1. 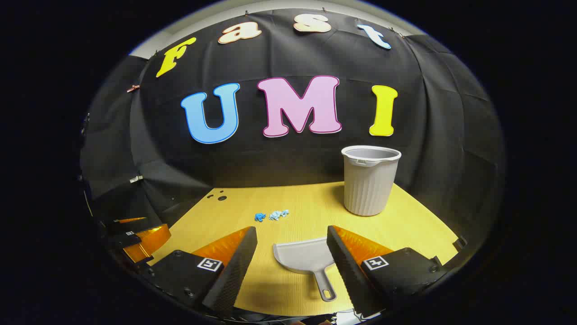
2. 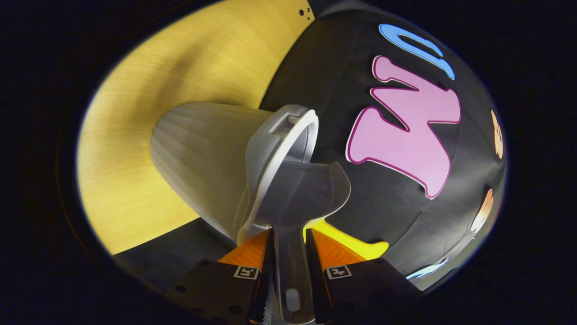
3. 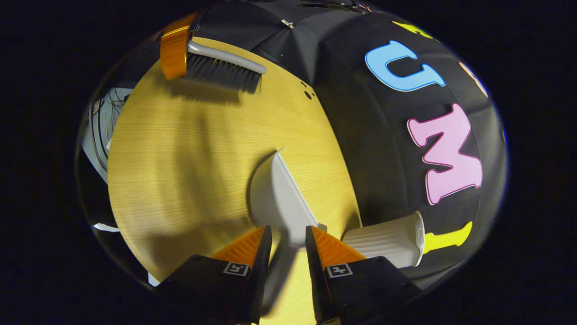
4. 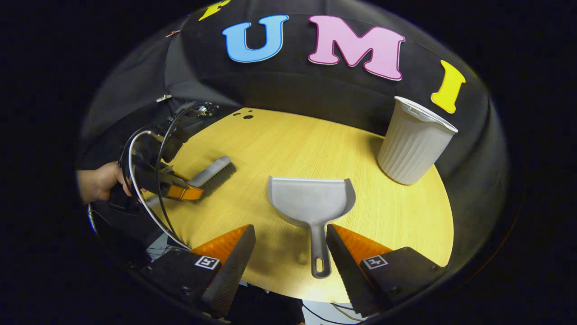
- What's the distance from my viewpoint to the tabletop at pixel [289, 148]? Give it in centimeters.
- 44.5 cm
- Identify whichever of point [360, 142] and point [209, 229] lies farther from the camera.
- point [360, 142]
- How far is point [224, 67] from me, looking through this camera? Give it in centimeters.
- 54.1 cm
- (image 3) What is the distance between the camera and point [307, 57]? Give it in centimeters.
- 63.4 cm
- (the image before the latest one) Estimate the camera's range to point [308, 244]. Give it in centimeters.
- 10.8 cm
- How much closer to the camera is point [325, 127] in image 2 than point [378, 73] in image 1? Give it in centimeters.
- 12.9 cm
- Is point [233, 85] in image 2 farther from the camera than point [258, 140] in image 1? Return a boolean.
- false
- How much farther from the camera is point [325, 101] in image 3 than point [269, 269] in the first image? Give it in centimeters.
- 41.4 cm
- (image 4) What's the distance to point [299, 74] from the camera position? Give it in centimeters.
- 51.7 cm
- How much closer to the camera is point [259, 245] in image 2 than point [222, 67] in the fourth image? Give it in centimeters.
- 44.2 cm
